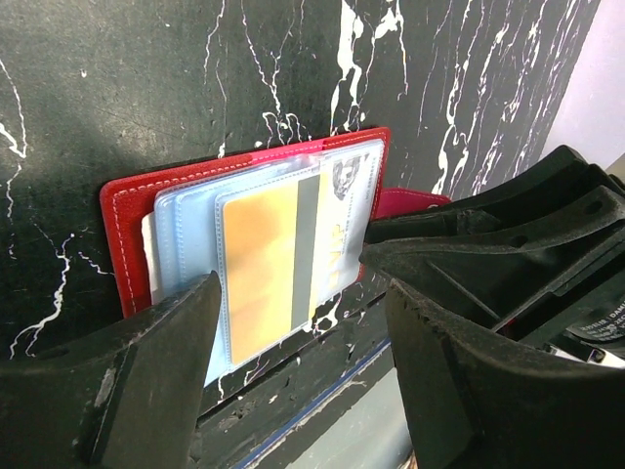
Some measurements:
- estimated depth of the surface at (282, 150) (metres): 0.163
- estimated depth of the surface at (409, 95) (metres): 0.228
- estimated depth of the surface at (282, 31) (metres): 0.143
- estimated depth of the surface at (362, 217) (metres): 0.222
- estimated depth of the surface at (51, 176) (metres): 0.104
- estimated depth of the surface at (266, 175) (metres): 0.154
